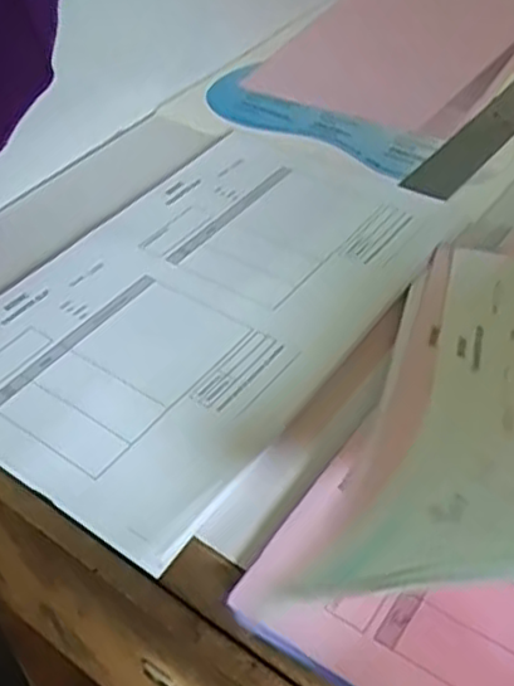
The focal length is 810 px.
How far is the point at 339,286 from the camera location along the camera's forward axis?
554 millimetres

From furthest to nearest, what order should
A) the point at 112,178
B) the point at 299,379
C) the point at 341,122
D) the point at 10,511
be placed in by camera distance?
the point at 341,122, the point at 112,178, the point at 10,511, the point at 299,379

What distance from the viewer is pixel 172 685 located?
537 mm

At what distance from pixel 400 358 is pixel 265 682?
0.204 meters

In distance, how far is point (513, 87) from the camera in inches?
30.14

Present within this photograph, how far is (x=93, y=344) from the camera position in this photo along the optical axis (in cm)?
51.9

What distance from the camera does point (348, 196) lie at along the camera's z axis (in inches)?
24.33

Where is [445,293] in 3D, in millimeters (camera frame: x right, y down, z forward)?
(125, -33, 538)

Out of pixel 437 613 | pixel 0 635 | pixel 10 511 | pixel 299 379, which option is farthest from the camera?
pixel 0 635

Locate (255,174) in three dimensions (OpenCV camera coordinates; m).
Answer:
(-0.001, -0.135, 0.644)

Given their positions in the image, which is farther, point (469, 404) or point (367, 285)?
point (367, 285)

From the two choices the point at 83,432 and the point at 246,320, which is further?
the point at 246,320

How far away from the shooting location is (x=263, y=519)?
1.437 feet

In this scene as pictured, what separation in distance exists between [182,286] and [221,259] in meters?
0.038

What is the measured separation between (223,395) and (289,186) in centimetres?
22.2

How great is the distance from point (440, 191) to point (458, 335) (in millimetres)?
188

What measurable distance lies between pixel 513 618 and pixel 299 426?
15.3 cm

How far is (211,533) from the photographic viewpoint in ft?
1.393

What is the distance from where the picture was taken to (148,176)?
650 mm

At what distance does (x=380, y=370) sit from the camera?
50.1cm

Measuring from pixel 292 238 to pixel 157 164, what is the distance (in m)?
0.152

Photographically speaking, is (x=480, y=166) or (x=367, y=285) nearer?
(x=367, y=285)

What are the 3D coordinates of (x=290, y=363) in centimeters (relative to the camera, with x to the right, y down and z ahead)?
(2.1, 1.2, 50.3)
